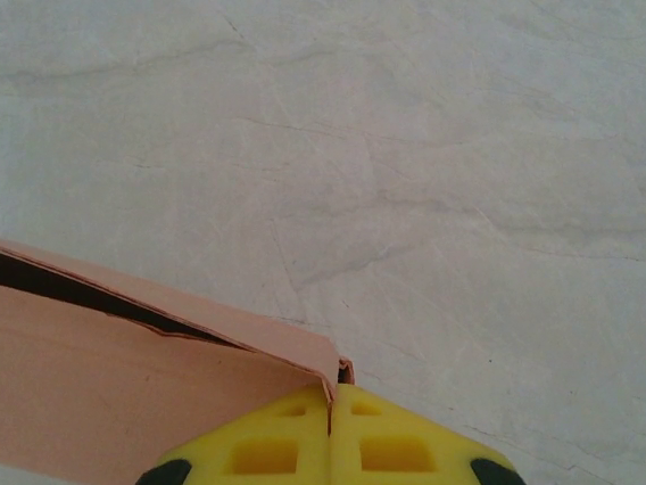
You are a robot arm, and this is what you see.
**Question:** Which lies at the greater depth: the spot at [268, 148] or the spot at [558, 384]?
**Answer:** The spot at [268, 148]

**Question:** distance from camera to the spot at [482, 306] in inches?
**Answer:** About 8.9 inches

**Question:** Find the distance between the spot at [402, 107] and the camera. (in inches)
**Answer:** About 10.7 inches

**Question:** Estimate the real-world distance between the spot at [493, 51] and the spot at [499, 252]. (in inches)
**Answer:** About 5.5 inches

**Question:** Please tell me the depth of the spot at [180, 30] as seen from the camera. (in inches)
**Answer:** About 11.4 inches

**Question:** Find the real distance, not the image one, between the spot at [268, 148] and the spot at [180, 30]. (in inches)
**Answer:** About 4.3 inches

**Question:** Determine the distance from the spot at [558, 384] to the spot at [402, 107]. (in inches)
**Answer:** About 6.8 inches

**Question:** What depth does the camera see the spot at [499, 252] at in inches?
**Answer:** About 9.3 inches

